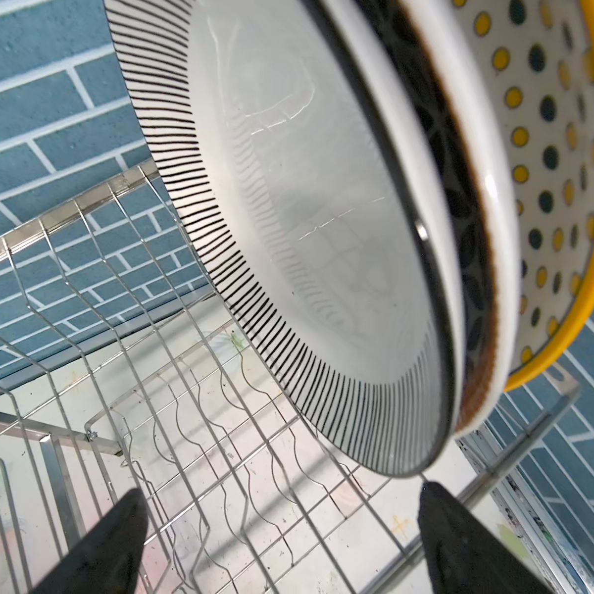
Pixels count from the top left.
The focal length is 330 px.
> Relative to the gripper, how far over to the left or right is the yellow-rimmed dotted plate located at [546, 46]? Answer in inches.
right 2.2 in
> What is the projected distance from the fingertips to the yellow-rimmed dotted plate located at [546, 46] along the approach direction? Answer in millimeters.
23 mm
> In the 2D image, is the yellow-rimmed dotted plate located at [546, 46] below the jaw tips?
no
